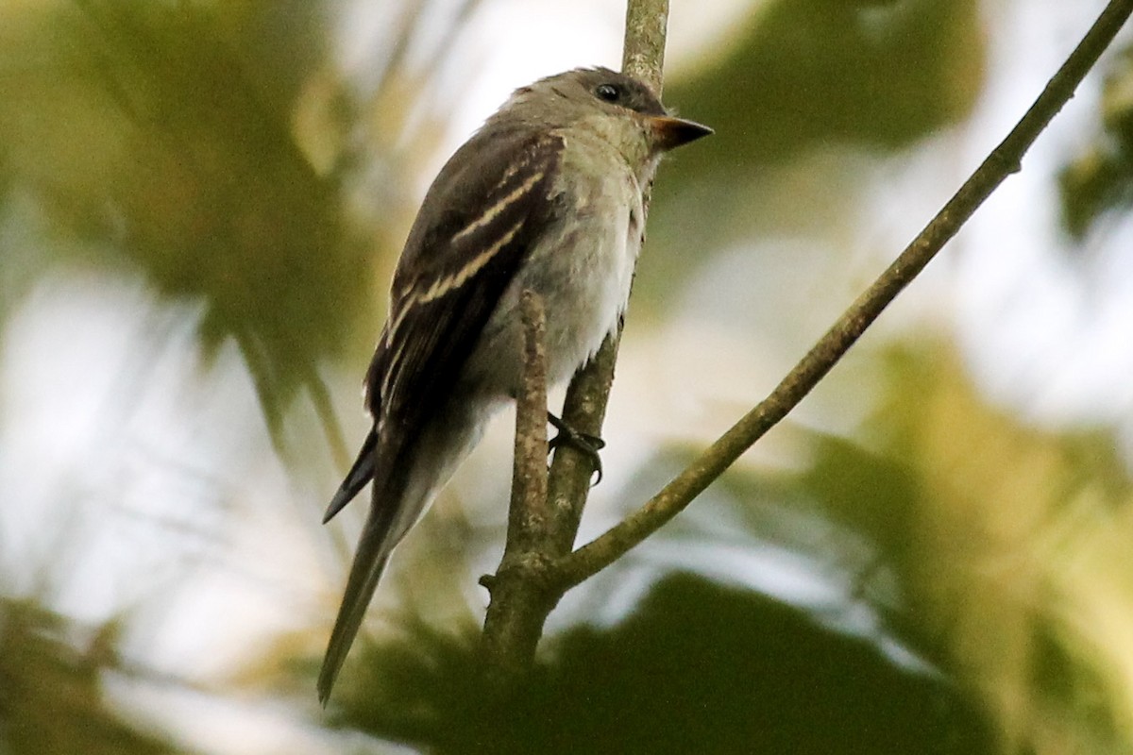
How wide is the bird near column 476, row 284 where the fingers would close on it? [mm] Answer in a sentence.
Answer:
The real-world width of the bird near column 476, row 284 is close to 45 millimeters.
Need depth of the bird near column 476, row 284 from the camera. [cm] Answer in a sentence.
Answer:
The distance from the camera to the bird near column 476, row 284 is 40.0 centimeters.
